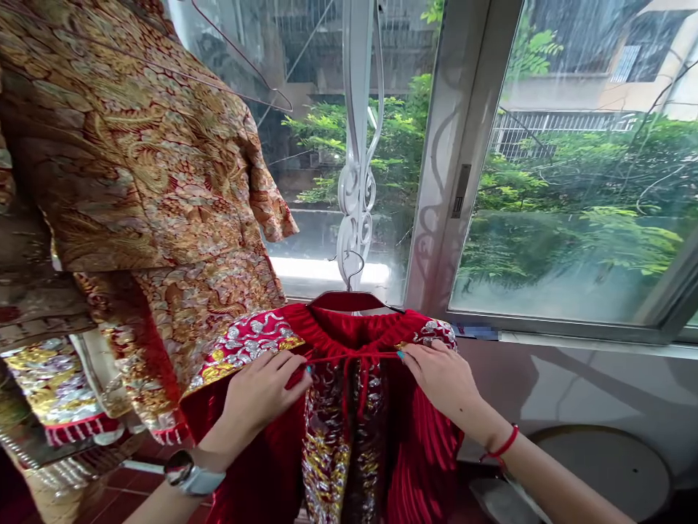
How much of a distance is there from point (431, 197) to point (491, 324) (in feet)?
2.067

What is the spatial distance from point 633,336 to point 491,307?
0.505m

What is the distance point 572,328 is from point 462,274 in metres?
1.357

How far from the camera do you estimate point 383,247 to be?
2.438 feet

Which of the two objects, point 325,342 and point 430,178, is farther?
point 430,178

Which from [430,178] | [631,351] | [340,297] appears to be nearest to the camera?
[340,297]

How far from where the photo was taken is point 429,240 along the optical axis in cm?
68.9

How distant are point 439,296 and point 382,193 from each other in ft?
15.757

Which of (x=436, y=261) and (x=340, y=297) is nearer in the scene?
(x=340, y=297)

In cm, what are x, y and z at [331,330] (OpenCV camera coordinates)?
(-2.8, 15.4, 40.0)

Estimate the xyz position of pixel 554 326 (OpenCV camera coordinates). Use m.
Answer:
(0.717, 0.299, 0.740)

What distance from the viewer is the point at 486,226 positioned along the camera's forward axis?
121.18 inches

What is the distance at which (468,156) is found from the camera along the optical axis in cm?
56.1

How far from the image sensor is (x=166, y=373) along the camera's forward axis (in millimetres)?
488

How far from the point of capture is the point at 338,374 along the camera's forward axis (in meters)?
0.386

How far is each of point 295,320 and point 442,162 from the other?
1.993ft

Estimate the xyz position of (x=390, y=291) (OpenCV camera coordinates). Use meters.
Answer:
(0.147, 0.139, 0.817)

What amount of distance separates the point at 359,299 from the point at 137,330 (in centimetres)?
38.1

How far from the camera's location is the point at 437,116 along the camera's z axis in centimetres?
54.1

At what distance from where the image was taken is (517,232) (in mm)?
3147

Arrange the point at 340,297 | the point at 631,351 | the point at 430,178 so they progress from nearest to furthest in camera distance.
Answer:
1. the point at 340,297
2. the point at 430,178
3. the point at 631,351

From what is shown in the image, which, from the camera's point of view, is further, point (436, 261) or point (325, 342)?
point (436, 261)

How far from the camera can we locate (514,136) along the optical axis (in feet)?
17.701
